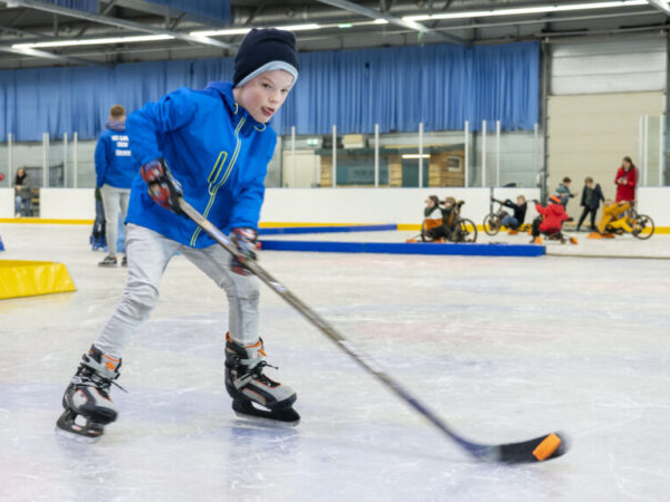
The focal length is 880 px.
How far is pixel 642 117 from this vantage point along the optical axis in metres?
16.3

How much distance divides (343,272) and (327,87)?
14.0 m

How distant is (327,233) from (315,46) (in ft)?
26.0

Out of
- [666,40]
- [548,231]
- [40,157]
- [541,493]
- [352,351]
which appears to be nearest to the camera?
[541,493]

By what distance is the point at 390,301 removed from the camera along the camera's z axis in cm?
536

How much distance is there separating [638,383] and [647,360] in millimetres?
455

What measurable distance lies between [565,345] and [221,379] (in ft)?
5.09

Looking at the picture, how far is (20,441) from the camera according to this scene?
223cm

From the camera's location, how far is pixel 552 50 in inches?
757

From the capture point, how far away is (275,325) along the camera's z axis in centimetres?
430

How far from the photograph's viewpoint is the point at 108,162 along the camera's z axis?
7192 millimetres

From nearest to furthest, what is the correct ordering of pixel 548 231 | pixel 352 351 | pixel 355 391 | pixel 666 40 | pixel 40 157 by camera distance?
pixel 352 351, pixel 355 391, pixel 548 231, pixel 666 40, pixel 40 157

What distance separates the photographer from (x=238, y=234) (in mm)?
2409

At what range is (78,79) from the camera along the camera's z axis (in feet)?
77.6

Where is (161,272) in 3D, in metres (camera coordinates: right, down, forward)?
(-0.48, 0.06, 2.46)

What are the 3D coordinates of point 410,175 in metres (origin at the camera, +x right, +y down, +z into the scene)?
(1.61, -1.61, 18.81)

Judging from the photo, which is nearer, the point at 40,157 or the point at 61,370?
the point at 61,370

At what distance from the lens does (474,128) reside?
19180mm

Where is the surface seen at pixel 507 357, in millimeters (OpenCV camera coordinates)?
(678, 419, 3457)

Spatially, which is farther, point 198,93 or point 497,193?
point 497,193

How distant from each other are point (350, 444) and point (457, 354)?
1.37 m

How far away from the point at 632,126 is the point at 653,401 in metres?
16.7
